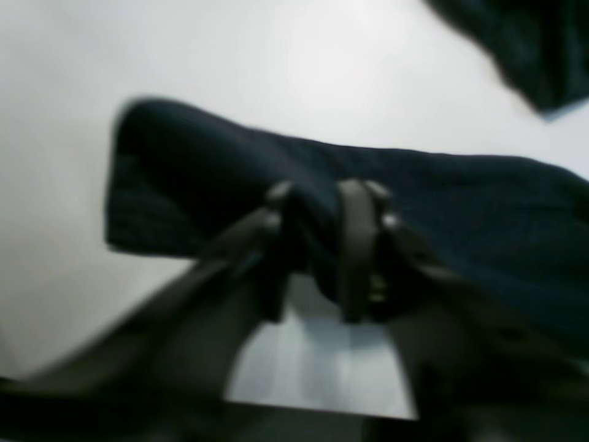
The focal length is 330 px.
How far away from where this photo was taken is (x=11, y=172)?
185 mm

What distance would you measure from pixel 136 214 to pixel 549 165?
21.5 centimetres

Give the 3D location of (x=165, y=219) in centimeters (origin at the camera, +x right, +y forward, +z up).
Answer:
(-6.2, 16.8, 0.1)

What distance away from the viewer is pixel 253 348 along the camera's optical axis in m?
0.175

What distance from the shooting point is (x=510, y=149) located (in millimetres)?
173

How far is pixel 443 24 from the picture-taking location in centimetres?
17.9

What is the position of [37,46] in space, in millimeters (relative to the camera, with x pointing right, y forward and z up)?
(-136, 187, 93)

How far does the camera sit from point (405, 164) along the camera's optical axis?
0.552 feet

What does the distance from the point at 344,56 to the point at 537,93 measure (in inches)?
4.33

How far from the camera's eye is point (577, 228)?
0.161 metres

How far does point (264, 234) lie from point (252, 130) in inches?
4.02

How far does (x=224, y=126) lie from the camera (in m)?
0.165

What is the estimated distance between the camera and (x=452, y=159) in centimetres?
16.8

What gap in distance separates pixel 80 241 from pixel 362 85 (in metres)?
0.171

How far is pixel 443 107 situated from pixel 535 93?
54 mm

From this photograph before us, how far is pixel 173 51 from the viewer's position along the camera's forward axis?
18.4 centimetres

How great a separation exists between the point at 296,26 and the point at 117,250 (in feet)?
0.498

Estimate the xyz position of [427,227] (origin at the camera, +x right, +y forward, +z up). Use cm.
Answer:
(6.7, 16.3, -0.3)
